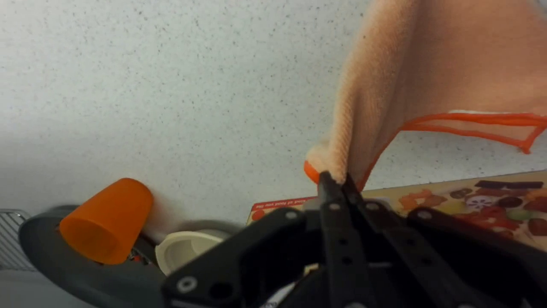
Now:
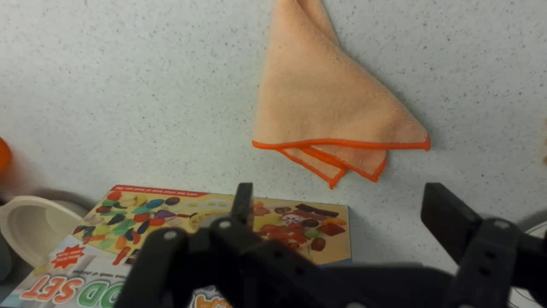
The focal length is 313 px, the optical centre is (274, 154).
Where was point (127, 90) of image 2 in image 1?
[253, 103]
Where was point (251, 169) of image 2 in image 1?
[407, 154]
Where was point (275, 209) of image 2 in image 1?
[451, 194]
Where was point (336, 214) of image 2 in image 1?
[540, 183]
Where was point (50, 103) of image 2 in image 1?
[179, 138]
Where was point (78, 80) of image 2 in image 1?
[202, 107]
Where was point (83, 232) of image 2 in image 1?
hidden
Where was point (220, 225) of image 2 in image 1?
on the gripper
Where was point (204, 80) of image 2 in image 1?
[339, 66]
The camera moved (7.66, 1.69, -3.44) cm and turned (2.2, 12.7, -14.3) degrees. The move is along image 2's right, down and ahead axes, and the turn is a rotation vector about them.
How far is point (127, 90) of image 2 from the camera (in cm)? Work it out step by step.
Same point in image 1: (253, 103)
Lens distortion: small
Corrected for the turn = (253, 103) rotated by (-2.2, -12.7, 14.3) degrees = (195, 101)
Disparity in x = 195 − 127 = 68 px
Pixels from centre = 195 − 274 = -79 px
Depth = (focal length × move right − pixels from centre × move ahead) / disparity = (313 × 7.66 − (-79) × (-3.44)) / 68 = (2397.58 − 271.76) / 68 = 2125.82 / 68 = 31.3 cm
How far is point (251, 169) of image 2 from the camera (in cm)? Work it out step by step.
Same point in image 1: (407, 154)
Lens distortion: small
Corrected for the turn = (407, 154) rotated by (-2.2, -12.7, 14.3) degrees = (327, 188)
Disparity in x = 327 − 251 = 76 px
Pixels from centre = 327 − 274 = 53 px
Depth = (focal length × move right − pixels from centre × move ahead) / disparity = (313 × 7.66 − 53 × (-3.44)) / 76 = (2397.58 − (-182.32)) / 76 = 2579.9 / 76 = 33.9 cm
